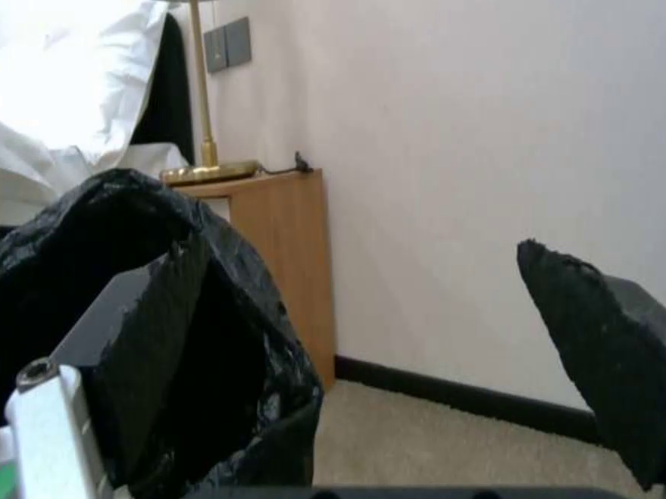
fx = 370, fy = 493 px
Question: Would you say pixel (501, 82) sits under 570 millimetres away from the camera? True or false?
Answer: False.

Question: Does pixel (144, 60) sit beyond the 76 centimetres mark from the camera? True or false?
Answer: True.

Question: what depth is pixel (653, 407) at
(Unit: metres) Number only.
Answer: 0.074

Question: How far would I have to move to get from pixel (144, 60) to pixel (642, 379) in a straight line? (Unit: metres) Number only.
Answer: 1.269

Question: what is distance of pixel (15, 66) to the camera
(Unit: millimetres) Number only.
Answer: 1418

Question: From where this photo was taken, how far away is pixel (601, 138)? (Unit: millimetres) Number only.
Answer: 649

